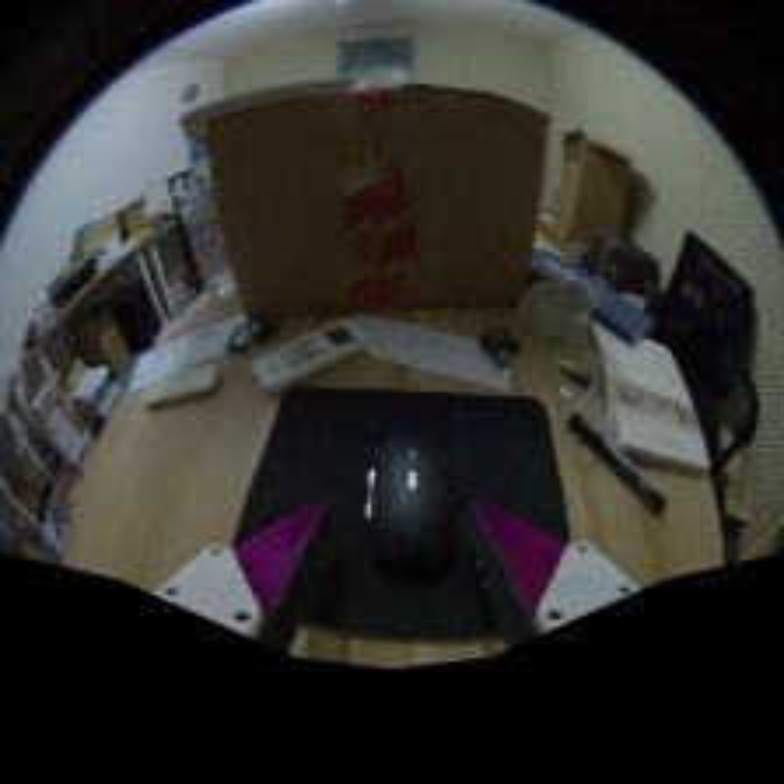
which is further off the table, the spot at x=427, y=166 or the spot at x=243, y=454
The spot at x=427, y=166
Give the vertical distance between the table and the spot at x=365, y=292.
Around 3.5 cm
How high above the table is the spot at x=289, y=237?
Around 12.3 cm
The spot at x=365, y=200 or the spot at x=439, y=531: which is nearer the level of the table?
The spot at x=439, y=531
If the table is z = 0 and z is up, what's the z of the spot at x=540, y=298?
Around 4.8 cm
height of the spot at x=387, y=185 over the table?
Around 17.7 cm
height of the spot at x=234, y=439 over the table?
Around 0.0 cm
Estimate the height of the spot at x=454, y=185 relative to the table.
Around 17.9 cm
